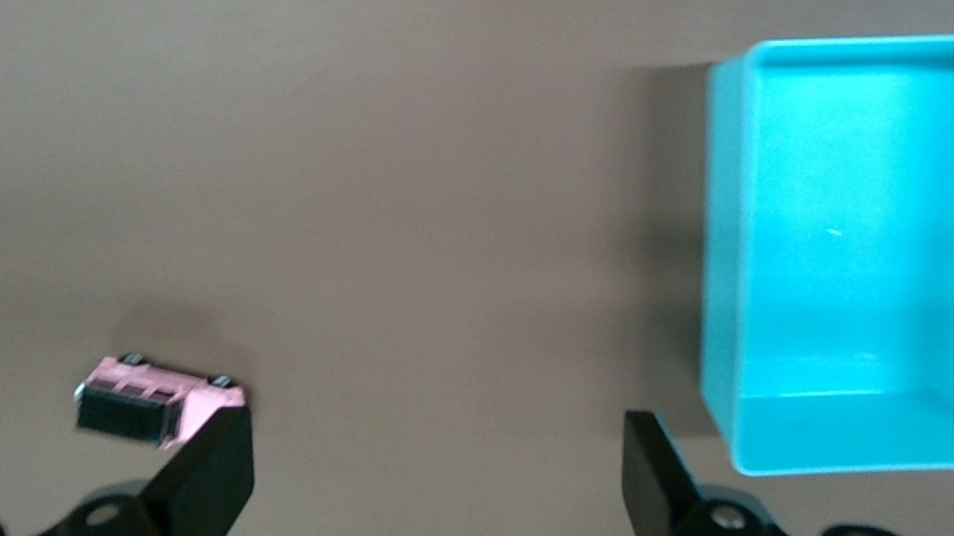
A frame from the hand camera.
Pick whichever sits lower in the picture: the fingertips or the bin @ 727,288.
the fingertips
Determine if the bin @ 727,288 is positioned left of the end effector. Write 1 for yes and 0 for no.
0
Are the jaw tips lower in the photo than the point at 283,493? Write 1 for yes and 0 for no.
0
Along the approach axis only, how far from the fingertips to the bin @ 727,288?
around 32.3 centimeters
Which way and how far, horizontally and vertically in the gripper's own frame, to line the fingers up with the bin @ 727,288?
20.3 centimeters right, 5.2 centimeters down
